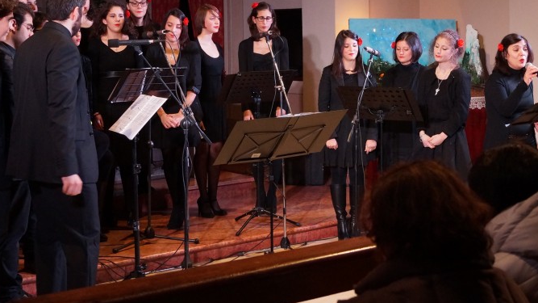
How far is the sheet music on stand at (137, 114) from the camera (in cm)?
450.4
